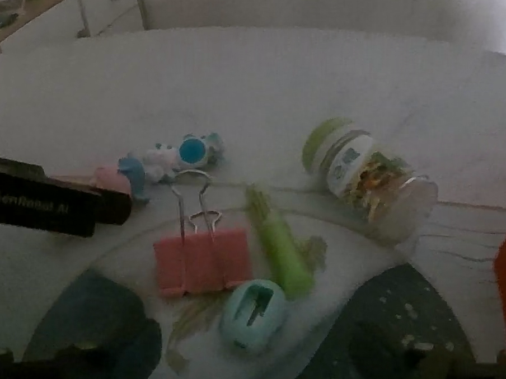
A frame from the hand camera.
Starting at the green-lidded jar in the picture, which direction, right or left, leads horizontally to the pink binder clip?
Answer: left
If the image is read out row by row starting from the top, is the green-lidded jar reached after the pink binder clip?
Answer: no
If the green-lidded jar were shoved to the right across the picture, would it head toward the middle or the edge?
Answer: the edge
